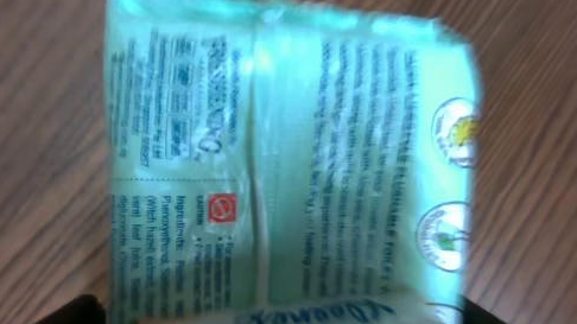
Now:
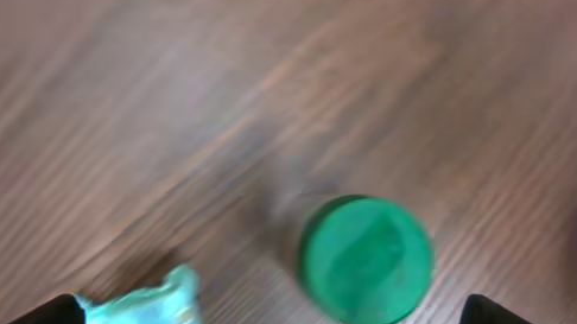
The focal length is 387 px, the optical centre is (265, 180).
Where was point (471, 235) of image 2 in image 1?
[496, 258]
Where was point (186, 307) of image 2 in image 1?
out of view
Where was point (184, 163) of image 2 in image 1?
[38, 203]
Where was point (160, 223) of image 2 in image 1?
[11, 301]
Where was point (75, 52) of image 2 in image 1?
out of view
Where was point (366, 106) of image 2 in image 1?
hidden
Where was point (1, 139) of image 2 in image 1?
out of view
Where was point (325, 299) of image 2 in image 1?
out of view
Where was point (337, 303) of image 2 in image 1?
out of view
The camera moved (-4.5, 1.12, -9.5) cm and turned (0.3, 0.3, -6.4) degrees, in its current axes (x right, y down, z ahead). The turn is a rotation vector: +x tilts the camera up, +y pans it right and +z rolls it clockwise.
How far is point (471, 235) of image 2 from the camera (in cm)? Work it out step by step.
In image 1: (496, 258)
Lens distortion: small
With the camera's turn undone = (496, 258) rotated by (-0.3, -0.3, 6.4) degrees = (483, 285)
Parallax in y = 285 − 235 = 50 px
Pixels from centre = 285 − 180 = 105 px
Depth = (focal length × move down − pixels from centre × move ahead) / parallax = (387 × 1.12 − 105 × (-9.5)) / 50 = (433.44 − (-997.5)) / 50 = 1430.94 / 50 = 28.6 cm
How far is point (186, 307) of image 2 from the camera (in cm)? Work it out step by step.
In image 1: out of view, so can't triangulate
Depth ≈ 23.2 cm
